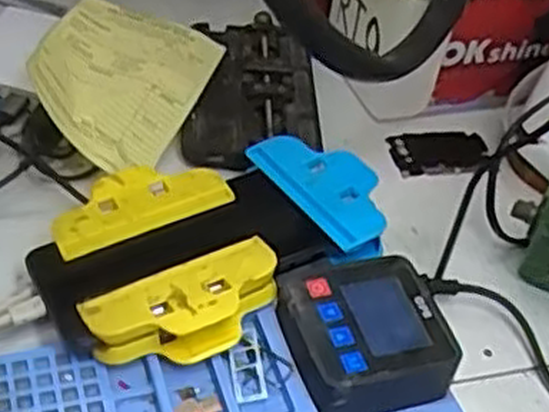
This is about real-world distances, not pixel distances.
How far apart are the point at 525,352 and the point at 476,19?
0.216 m

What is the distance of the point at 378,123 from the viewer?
1.853 feet

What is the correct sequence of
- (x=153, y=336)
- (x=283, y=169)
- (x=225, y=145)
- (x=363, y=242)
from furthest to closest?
(x=225, y=145) > (x=283, y=169) > (x=363, y=242) > (x=153, y=336)

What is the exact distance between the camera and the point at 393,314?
15.47 inches

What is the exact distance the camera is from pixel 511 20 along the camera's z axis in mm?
551

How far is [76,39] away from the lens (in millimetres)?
530

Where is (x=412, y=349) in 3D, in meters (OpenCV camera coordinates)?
(0.062, 0.066, 0.381)

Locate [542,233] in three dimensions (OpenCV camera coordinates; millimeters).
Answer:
(128, 14, 418)

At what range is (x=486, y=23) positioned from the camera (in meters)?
0.545

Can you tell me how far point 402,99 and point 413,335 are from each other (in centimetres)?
22.3

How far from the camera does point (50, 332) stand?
40.2cm

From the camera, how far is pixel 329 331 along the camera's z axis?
1.256 ft

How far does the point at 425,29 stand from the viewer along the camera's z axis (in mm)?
475

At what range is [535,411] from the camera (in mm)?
417

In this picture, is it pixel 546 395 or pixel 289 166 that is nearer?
pixel 546 395

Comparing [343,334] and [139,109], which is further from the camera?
[139,109]

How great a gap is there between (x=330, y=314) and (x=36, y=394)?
144mm

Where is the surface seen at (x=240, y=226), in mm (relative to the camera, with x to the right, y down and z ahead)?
(-18, 11, 428)

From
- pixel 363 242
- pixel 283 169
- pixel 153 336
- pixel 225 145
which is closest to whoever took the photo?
pixel 153 336

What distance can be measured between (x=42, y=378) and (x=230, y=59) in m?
0.284

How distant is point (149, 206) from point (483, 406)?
19.7cm

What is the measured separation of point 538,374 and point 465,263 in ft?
0.249
